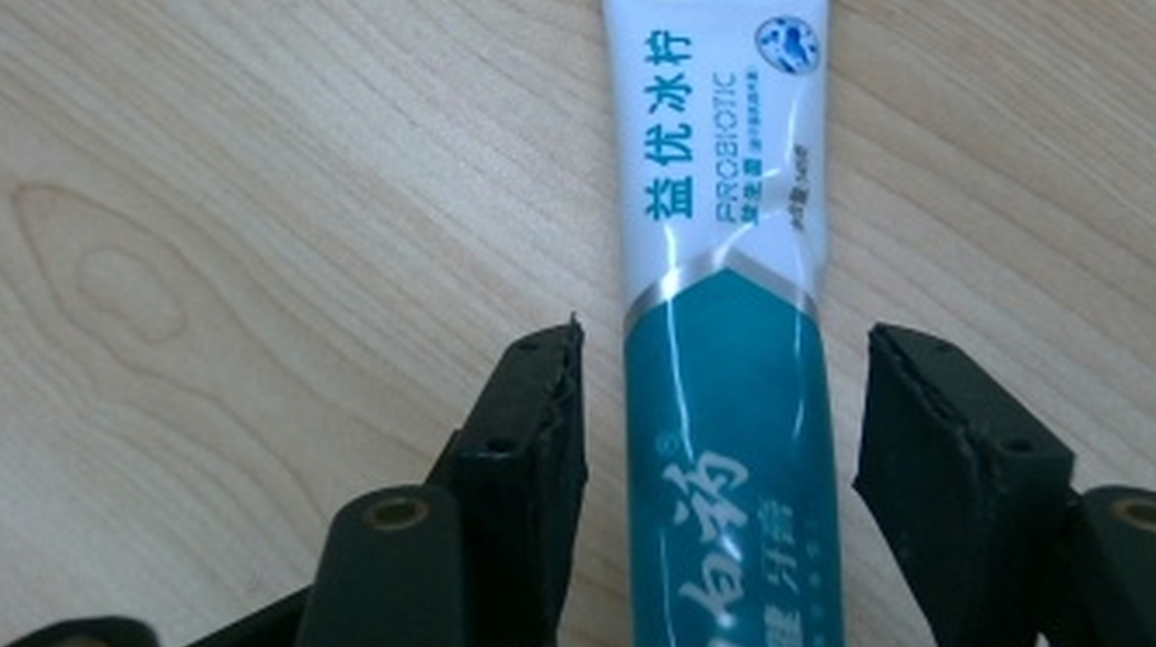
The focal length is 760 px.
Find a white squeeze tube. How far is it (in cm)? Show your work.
Position in the image: (711, 19)
Endpoints: (629, 352), (823, 349)
Size in the image = sqrt((823 - 629)^2 + (352 - 349)^2) = 194 px
True size: about 3.2 cm
Distance = focal length * true size / size in the image = 760 * 3.2 / 194 = 12.5 cm
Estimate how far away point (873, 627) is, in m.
0.132
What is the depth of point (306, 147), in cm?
14.8
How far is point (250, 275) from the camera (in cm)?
14.3
